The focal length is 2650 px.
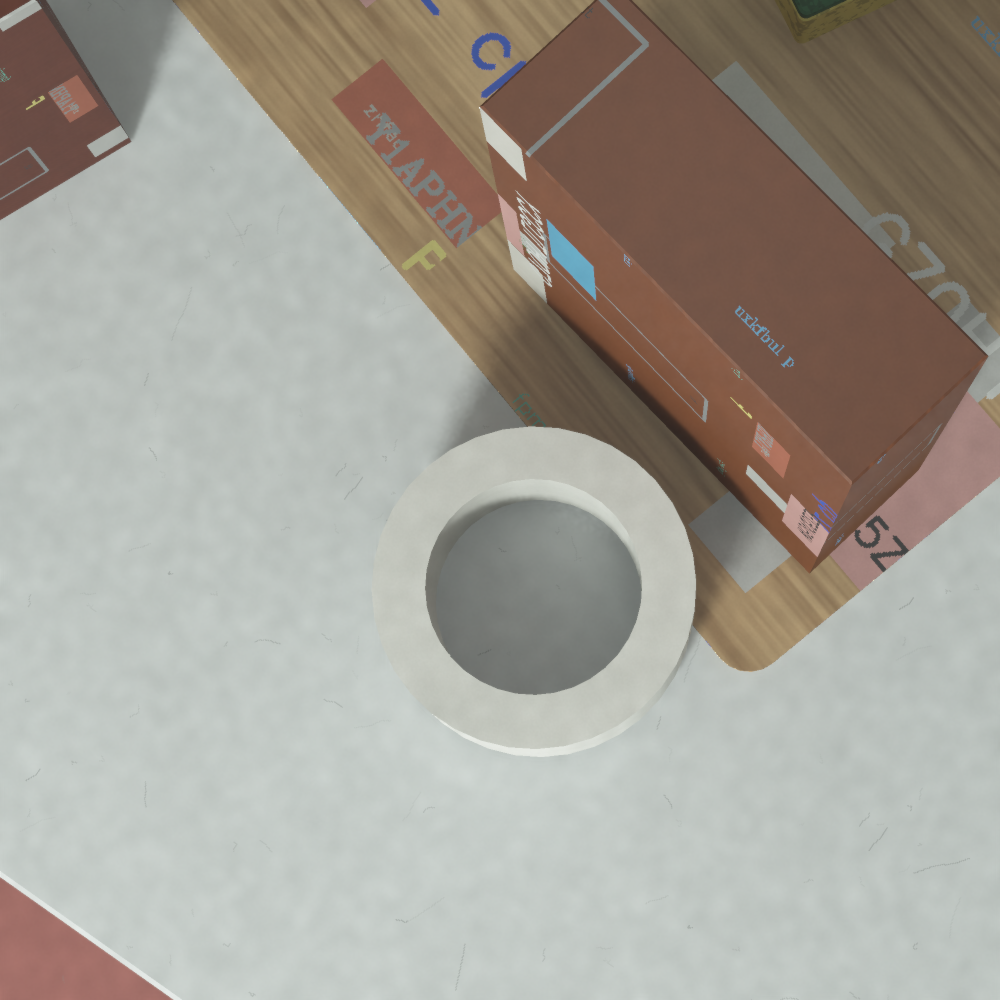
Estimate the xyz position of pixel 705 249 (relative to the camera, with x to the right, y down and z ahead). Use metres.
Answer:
(0.060, -0.074, 0.780)

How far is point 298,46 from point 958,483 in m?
0.299

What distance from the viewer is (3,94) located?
0.906 metres

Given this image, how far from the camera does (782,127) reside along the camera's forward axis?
99.7cm

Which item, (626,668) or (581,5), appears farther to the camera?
(581,5)

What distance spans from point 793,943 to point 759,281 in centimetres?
28.5

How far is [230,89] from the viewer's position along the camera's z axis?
1013 mm

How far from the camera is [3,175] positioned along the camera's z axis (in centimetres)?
97.1

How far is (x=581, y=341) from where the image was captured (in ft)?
3.243

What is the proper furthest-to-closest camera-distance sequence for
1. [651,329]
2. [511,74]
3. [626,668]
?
[511,74] > [626,668] > [651,329]

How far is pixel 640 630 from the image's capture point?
92.2 cm

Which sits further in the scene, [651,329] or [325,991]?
[325,991]

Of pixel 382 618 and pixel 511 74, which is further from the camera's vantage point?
pixel 511 74

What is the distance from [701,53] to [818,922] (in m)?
0.327

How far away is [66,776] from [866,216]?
14.26 inches

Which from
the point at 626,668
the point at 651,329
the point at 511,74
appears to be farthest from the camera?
the point at 511,74

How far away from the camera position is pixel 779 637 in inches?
38.09

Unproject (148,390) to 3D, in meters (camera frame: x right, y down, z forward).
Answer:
(-0.132, -0.041, 0.997)

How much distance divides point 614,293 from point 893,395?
116mm

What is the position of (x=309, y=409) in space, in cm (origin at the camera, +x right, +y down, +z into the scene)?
(-7.1, -3.4, 99.2)

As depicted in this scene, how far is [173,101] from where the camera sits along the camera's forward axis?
101.3cm

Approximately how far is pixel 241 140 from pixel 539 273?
140 millimetres

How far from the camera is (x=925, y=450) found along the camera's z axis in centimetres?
90.7
